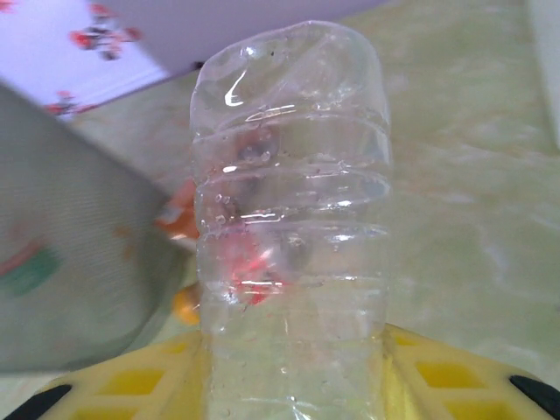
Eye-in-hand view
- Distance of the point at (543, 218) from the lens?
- It's about 20.9 cm away.
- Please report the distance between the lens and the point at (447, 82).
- That's 28.3 cm.
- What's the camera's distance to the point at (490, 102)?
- 25.7 cm.
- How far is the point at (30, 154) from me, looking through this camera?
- Somewhere near 23.6 cm.
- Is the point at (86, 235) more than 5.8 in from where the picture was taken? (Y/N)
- Y.
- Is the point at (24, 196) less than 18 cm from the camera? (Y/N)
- N.
